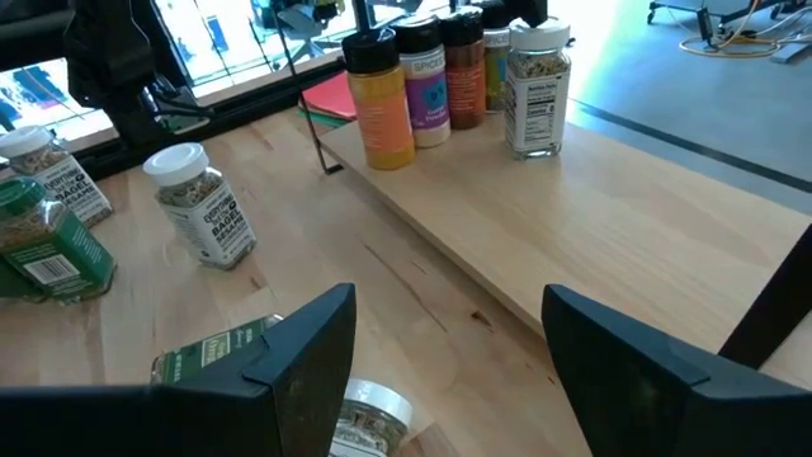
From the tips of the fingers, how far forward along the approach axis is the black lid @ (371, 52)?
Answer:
9.6 inches
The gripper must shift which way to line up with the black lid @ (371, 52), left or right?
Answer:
left
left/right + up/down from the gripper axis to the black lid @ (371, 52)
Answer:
1.7 inches to the left and 2.9 inches up
